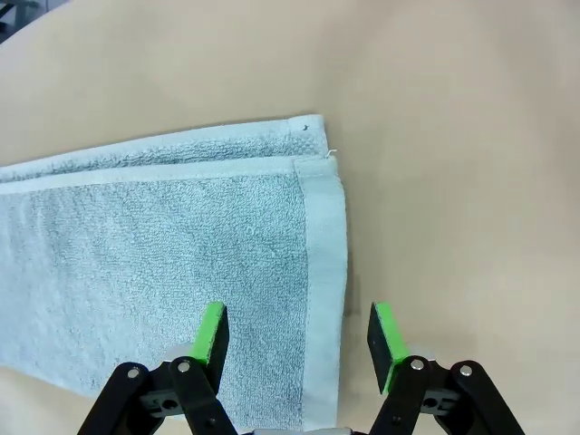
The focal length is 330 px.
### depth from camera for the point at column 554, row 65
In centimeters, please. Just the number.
11.9

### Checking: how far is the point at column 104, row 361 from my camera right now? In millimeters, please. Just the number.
190

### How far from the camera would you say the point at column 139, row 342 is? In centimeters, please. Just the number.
18.1

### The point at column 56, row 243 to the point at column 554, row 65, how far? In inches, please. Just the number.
12.2

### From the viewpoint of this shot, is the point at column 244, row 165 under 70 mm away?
no

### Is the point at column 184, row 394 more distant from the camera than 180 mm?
no

